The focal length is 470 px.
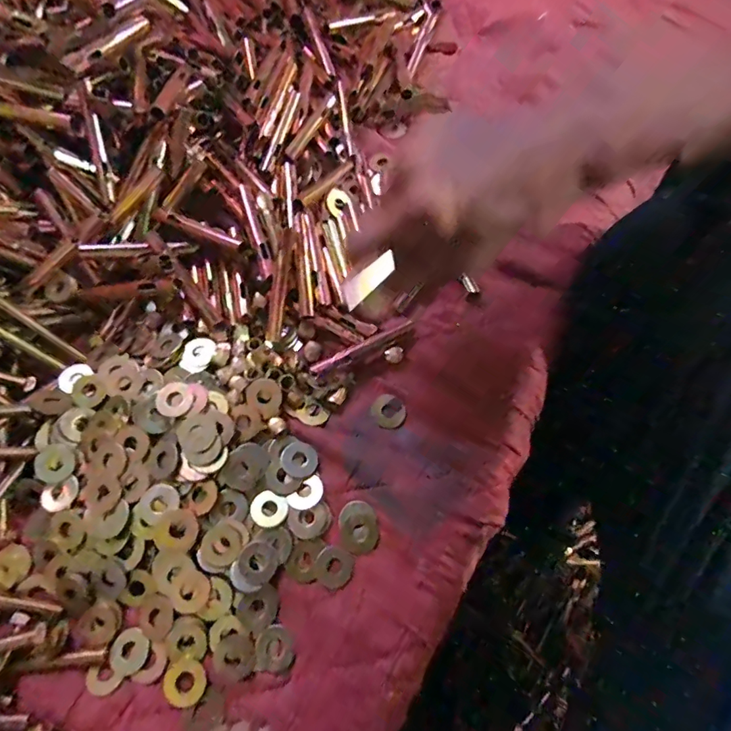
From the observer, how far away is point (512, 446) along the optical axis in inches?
13.28

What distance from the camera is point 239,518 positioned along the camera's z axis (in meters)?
0.30

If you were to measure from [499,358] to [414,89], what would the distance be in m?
0.27

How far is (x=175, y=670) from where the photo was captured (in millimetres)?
278

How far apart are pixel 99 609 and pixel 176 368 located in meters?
0.16

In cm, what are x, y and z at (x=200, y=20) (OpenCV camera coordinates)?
(-15.0, -31.3, 42.4)

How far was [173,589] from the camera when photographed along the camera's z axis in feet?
0.95

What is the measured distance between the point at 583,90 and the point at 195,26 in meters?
0.37

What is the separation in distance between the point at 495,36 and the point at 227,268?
0.36m

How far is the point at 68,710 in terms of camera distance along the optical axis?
0.885 feet

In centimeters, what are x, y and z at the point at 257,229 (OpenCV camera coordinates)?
(-8.3, -10.5, 36.1)

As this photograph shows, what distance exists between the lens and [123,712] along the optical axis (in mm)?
270

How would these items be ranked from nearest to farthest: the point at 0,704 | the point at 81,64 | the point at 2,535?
1. the point at 0,704
2. the point at 2,535
3. the point at 81,64

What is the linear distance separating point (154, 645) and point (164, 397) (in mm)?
153

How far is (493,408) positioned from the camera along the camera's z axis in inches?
13.51

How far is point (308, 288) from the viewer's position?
35.3 centimetres

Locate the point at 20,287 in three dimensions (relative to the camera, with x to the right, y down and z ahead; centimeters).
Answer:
(-26.2, -5.9, 35.4)

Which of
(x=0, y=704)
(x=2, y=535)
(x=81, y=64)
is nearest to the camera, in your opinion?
(x=0, y=704)

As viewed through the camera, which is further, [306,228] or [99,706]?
[306,228]

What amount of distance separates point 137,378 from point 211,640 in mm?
181

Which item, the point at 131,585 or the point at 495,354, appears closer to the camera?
the point at 131,585

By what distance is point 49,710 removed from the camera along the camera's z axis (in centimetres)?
26.9
